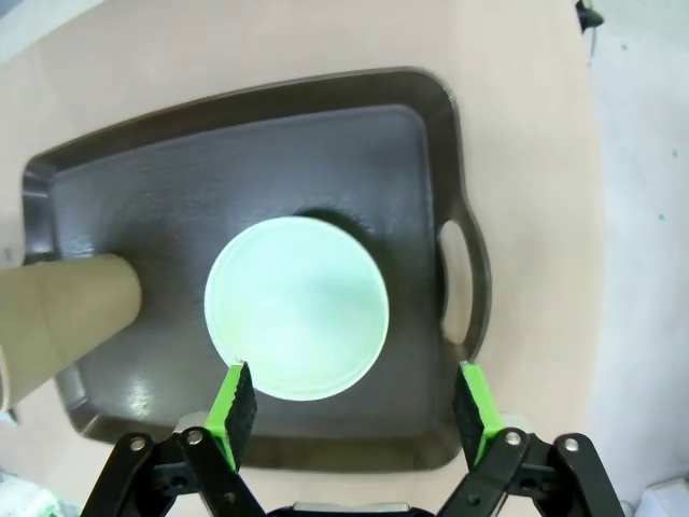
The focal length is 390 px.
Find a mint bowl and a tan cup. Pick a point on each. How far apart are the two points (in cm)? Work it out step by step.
Mint bowl: pixel (295, 308), depth: about 24.5 cm
Tan cup: pixel (65, 323), depth: about 20.0 cm
Offset in the image plane: about 14.5 cm
Depth offset = 24.5 - 20.0 = 4.5 cm
Total distance = sqrt(offset in the image plane^2 + depth offset^2) = sqrt(14.5^2 + 4.5^2) = 15.2 cm
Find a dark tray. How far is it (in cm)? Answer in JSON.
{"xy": [269, 161], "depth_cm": 27.4}
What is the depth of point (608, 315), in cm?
113.4
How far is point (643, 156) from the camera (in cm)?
102.7
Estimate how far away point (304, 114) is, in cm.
26.5
